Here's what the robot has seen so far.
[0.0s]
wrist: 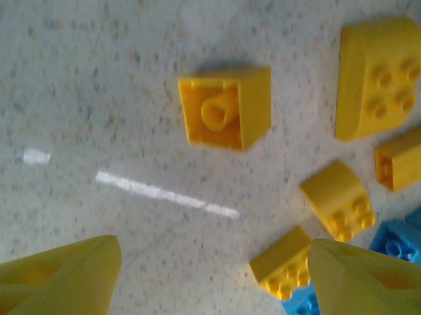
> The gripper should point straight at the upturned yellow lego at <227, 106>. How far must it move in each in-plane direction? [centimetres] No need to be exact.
1 to the right, 4 up
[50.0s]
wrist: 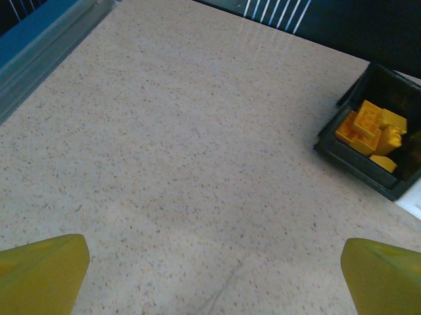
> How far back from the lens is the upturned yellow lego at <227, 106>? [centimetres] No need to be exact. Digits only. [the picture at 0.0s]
11
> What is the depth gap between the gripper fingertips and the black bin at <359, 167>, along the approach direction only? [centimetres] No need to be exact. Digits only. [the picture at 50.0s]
22
